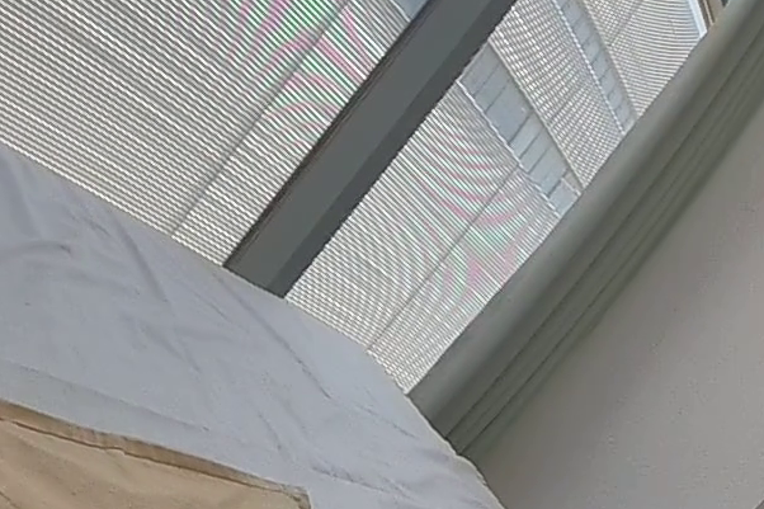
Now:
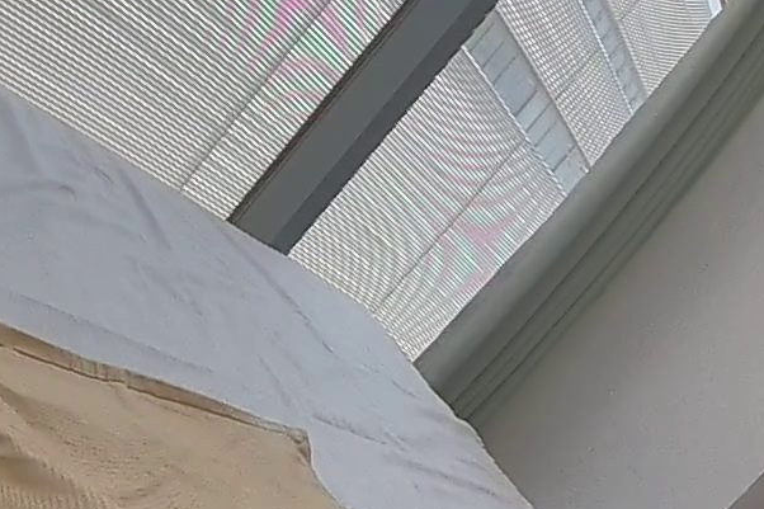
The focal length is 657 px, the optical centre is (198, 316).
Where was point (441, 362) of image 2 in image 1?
[438, 388]
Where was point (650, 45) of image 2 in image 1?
[639, 67]
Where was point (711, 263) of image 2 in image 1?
[709, 283]
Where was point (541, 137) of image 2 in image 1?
[534, 163]
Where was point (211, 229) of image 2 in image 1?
[208, 278]
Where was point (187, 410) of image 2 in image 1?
[180, 460]
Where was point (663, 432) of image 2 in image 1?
[666, 454]
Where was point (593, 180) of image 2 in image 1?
[588, 206]
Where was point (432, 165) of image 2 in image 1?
[427, 197]
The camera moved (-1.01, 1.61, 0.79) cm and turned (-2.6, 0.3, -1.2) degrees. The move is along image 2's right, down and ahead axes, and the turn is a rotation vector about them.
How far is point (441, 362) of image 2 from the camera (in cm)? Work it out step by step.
Same point in image 1: (438, 388)
Lens distortion: too large to triangulate
Depth: about 183.1 cm
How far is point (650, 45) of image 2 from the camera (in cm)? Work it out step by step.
Same point in image 1: (639, 67)
Lens distortion: too large to triangulate
Depth: about 163.2 cm
